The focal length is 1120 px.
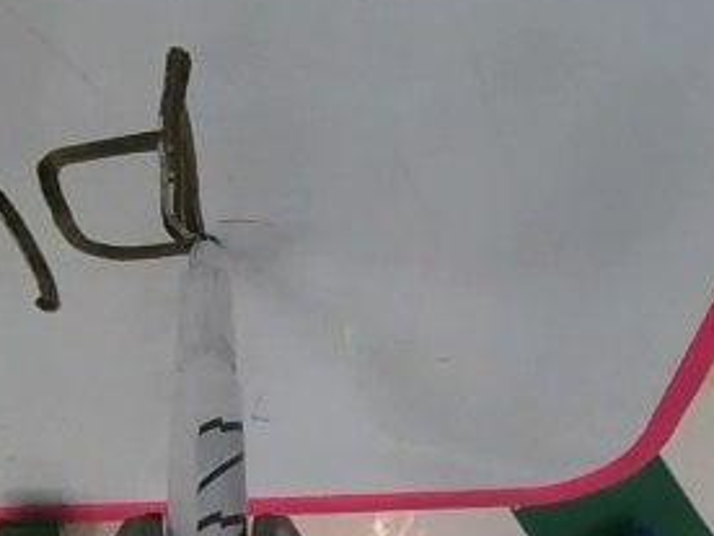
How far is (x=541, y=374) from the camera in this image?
0.212 m

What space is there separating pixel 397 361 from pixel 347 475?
3.8 centimetres

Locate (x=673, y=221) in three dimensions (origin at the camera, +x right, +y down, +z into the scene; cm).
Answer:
(5.0, -0.7, 18.6)

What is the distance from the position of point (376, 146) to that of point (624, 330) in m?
0.066

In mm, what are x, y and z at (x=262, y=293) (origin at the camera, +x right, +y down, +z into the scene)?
(-16, 5, 187)

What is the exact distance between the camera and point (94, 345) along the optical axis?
7.54 inches

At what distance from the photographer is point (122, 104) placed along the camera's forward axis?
0.508 feet

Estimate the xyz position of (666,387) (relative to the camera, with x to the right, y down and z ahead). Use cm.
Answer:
(5.8, 2.3, 21.9)

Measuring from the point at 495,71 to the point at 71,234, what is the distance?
0.068 meters

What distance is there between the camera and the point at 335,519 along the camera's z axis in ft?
0.860

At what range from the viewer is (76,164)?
0.161 meters

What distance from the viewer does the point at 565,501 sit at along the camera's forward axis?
0.271 meters

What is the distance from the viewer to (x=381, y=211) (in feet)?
0.577

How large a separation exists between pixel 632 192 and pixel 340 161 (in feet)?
0.153

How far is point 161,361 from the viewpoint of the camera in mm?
197

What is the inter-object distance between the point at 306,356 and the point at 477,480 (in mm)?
58

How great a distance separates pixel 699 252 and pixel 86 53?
105mm

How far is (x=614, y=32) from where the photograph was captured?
0.157 metres
